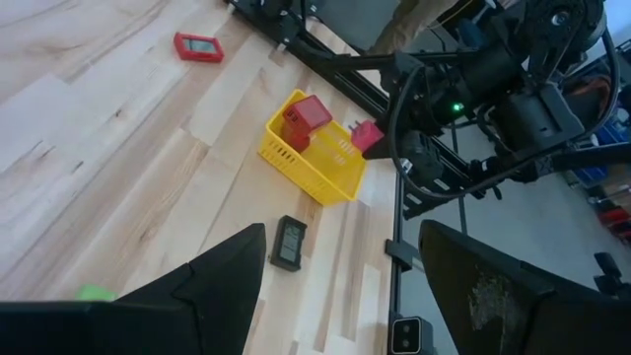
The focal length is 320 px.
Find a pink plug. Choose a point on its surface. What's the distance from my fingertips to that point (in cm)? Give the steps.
Where the fingertips would meet: pixel (347, 236), depth ≈ 11.0 cm
Pink plug: pixel (366, 137), depth ≈ 43.5 cm
Forward = object depth - fingertip depth = 43.5 - 11.0 = 32.5 cm
Right of the fingertips ≈ 5.6 cm
Down from the fingertips ≈ -7.8 cm
Total distance = √(forward² + right² + down²) = √(32.5² + 5.6² + (-7.8)²) = 33.9 cm
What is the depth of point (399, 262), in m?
0.507
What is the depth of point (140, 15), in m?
0.440
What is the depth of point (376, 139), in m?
0.435
